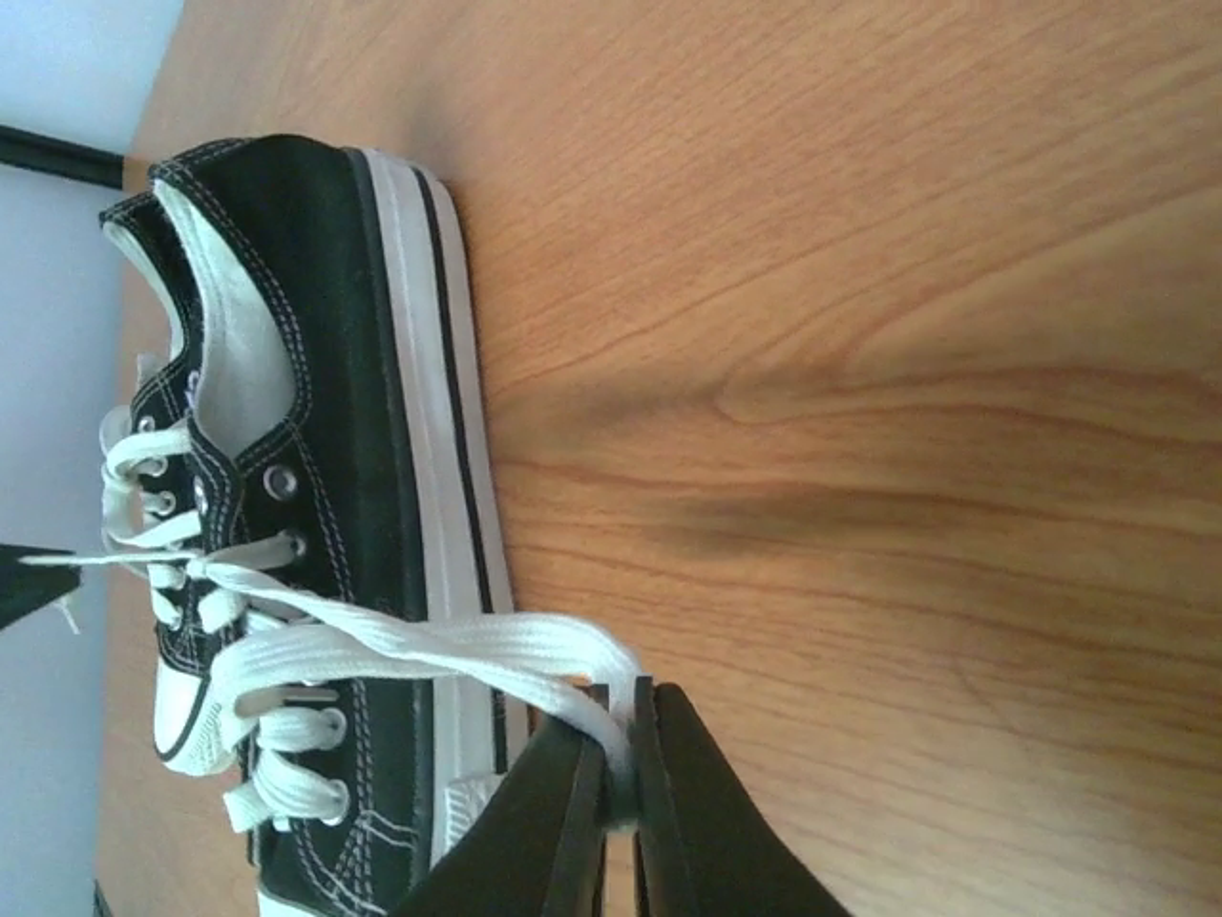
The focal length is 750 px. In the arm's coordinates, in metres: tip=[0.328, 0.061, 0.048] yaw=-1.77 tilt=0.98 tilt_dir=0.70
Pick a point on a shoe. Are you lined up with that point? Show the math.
Shoe: pixel (350, 572)
Going straight down, the gripper lands at: (812, 682)
Offset right in the image ≈ -0.103 m
Offset up in the image ≈ 0.014 m
Image right, in the arm's axes = (cos(yaw), sin(yaw)) = (cos(-1.77), sin(-1.77)) = (-0.198, -0.980)
Image up, in the arm's axes = (-sin(yaw), cos(yaw)) = (0.980, -0.198)
Move = offset right × image right + offset up × image up = -0.103 × (-0.198, -0.980) + 0.014 × (0.980, -0.198) = (0.034, 0.098) m
Goal = tip + move = (0.328, 0.061) + (0.034, 0.098) = (0.362, 0.159) m
Length of the move = √(0.034² + 0.098²) = 0.104 m
Lined up (within 0.02 m)? 0.104 ≥ 0.02, so no
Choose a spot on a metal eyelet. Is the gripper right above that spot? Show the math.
Metal eyelet: pixel (277, 478)
Going straight down, the gripper lands at: (812, 682)
Offset right in the image ≈ -0.116 m
Offset up in the image ≈ 0.036 m
Image right, in the arm's axes = (cos(yaw), sin(yaw)) = (cos(-1.77), sin(-1.77)) = (-0.198, -0.980)
Image up, in the arm's axes = (-sin(yaw), cos(yaw)) = (0.980, -0.198)
Move = offset right × image right + offset up × image up = -0.116 × (-0.198, -0.980) + 0.036 × (0.980, -0.198) = (0.058, 0.107) m
Goal = tip + move = (0.328, 0.061) + (0.058, 0.107) = (0.386, 0.168) m
Length of the move = √(0.058² + 0.107²) = 0.122 m
Lined up (within 0.02 m)? 0.122 ≥ 0.02, so no
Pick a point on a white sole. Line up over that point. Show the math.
White sole: pixel (451, 495)
Going straight down, the gripper lands at: (812, 682)
Offset right in the image ≈ -0.093 m
Offset up in the image ≈ 0.032 m
Image right, in the arm's axes = (cos(yaw), sin(yaw)) = (cos(-1.77), sin(-1.77)) = (-0.198, -0.980)
Image up, in the arm's axes = (-sin(yaw), cos(yaw)) = (0.980, -0.198)
Move = offset right × image right + offset up × image up = -0.093 × (-0.198, -0.980) + 0.032 × (0.980, -0.198) = (0.050, 0.085) m
Goal = tip + move = (0.328, 0.061) + (0.050, 0.085) = (0.378, 0.146) m
Length of the move = √(0.050² + 0.085²) = 0.099 m
Lined up before moving (within 0.02 m)? 0.099 ≥ 0.02, so no
